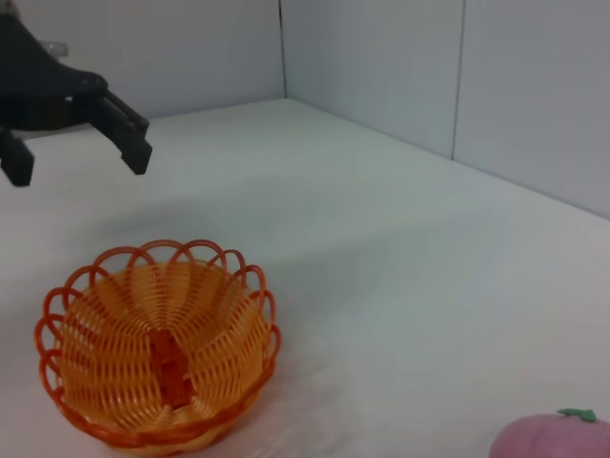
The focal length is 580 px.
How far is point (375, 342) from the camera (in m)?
0.347
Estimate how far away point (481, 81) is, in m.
0.561
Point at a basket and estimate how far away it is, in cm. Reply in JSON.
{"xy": [162, 355], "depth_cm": 33.3}
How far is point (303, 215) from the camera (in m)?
0.519
